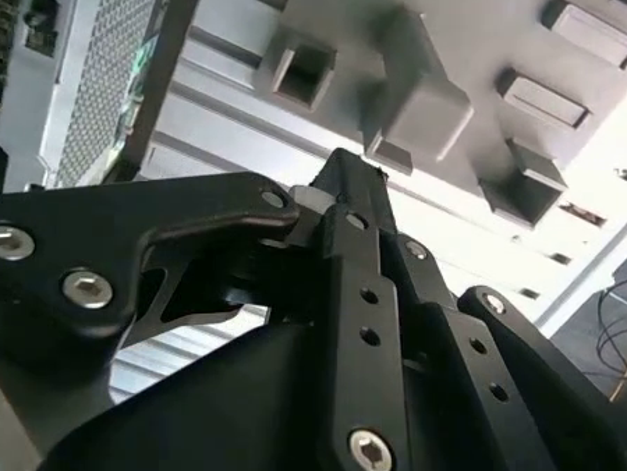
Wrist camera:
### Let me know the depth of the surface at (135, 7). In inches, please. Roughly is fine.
10

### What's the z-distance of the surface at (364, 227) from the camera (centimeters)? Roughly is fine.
13

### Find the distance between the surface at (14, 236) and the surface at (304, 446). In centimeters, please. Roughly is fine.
5

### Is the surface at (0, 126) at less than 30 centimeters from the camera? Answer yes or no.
Yes.

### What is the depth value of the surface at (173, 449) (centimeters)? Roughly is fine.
6

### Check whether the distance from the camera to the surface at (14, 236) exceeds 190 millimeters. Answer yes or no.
No.

